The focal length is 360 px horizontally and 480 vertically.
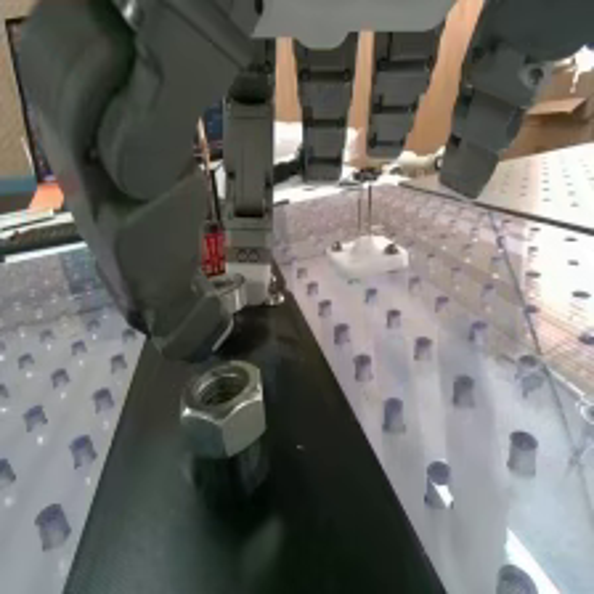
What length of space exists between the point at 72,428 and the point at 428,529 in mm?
119

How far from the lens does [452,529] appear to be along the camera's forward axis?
0.078 m

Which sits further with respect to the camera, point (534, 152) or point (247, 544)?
point (534, 152)

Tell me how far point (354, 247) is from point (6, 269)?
35.0 cm

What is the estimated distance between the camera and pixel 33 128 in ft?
3.004

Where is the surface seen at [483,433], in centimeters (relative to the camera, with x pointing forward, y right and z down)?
(9.9, 5.0, 2.8)

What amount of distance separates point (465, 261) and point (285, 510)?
0.165 m

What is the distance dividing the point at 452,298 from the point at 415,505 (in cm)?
10.0

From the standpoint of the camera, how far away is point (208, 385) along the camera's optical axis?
0.290ft

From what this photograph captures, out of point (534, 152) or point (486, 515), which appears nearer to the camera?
point (486, 515)

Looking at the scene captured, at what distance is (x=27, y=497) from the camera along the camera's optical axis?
10.5 centimetres

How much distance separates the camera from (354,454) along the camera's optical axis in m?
0.087

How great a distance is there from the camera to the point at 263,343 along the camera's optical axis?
13.8 cm

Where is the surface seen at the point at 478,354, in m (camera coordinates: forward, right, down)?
(0.129, 0.063, 0.016)

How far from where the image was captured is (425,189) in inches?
15.39

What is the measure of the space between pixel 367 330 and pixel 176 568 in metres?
0.103

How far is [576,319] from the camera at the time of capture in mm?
137

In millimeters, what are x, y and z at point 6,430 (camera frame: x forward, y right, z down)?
(131, -107, 37)

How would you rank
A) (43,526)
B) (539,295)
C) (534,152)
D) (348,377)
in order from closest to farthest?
(43,526) → (348,377) → (539,295) → (534,152)

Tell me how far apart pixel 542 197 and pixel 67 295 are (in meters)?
0.372

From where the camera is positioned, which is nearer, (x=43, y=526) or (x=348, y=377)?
(x=43, y=526)

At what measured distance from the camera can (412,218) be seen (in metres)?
0.292

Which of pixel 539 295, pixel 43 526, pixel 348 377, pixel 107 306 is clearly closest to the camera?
pixel 43 526
